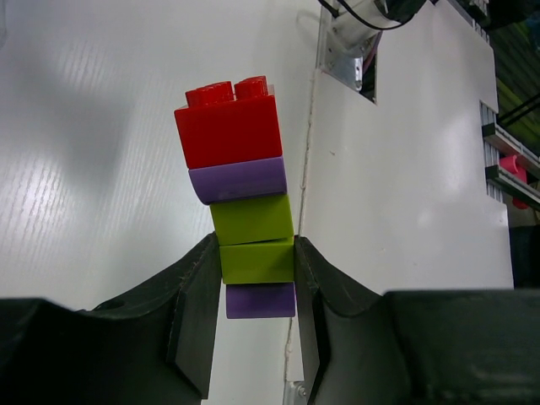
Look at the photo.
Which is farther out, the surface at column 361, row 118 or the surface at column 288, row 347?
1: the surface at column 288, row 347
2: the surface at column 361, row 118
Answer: 2: the surface at column 361, row 118
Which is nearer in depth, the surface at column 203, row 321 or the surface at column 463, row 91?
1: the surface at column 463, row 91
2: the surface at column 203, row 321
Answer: 2: the surface at column 203, row 321
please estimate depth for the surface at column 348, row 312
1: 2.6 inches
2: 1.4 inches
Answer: 1: 2.6 inches
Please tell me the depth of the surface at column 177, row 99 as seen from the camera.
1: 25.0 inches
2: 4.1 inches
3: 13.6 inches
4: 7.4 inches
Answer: 3: 13.6 inches
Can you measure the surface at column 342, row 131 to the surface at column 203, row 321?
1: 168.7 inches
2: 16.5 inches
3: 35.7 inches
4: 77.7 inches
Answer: 2: 16.5 inches
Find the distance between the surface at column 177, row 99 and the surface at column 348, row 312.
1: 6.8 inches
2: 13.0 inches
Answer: 2: 13.0 inches
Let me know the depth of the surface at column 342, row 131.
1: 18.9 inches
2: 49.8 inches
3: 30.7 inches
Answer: 1: 18.9 inches
